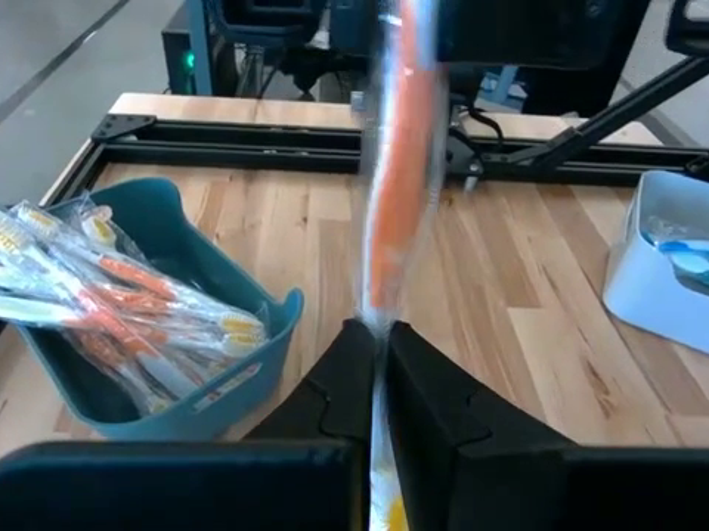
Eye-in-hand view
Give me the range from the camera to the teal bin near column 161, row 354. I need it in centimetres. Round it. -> 29 centimetres
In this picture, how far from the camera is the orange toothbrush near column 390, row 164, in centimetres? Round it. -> 10 centimetres
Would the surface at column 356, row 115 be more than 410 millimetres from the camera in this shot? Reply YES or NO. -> YES
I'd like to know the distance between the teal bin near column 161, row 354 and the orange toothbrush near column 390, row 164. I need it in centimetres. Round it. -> 24 centimetres
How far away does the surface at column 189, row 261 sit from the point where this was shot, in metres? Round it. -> 0.39 metres
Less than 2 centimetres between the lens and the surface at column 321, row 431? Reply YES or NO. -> NO
